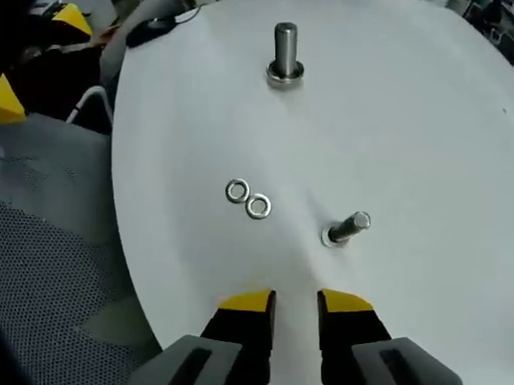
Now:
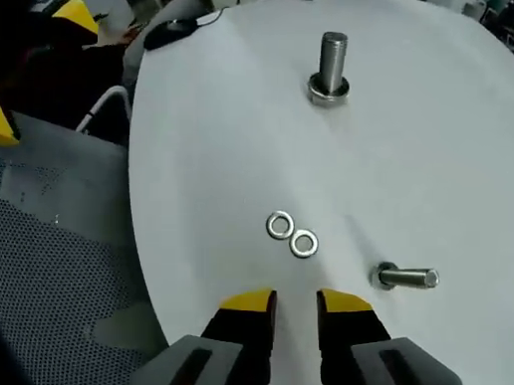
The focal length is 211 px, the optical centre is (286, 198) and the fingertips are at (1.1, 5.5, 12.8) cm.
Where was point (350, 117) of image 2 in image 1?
[305, 97]
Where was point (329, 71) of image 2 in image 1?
[283, 57]
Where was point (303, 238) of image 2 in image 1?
[258, 201]
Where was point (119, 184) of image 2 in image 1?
[102, 174]
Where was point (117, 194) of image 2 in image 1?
[100, 184]
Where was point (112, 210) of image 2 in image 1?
[96, 200]
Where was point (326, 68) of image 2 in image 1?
[280, 54]
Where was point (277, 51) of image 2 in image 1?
[243, 43]
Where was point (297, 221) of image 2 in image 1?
[254, 187]
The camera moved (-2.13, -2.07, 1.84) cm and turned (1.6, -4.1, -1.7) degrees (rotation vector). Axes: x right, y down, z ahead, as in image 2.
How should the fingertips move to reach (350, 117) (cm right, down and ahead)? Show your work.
In image 1: (305, 97)
Lens distortion: too large to triangulate
Estimated depth ≈ 16.9 cm
Right of the camera ≈ 5.5 cm
Down from the camera ≈ -7.1 cm
From the fingertips = (right, down, depth) - fingertips = (5.5, -7.1, 16.9) - (1.1, 5.5, 12.8) = (4.4, -12.6, 4.1) cm
Between the fingers? no
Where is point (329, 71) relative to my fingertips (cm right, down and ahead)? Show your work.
In image 1: (283, 57)
Lens distortion: too large to triangulate
Estimated depth ≈ 14.0 cm
Right of the camera ≈ 3.3 cm
Down from the camera ≈ -9.9 cm
From the fingertips = (right, down, depth) - fingertips = (3.3, -9.9, 14.0) - (1.1, 5.5, 12.8) = (2.2, -15.4, 1.2) cm
Between the fingers? no
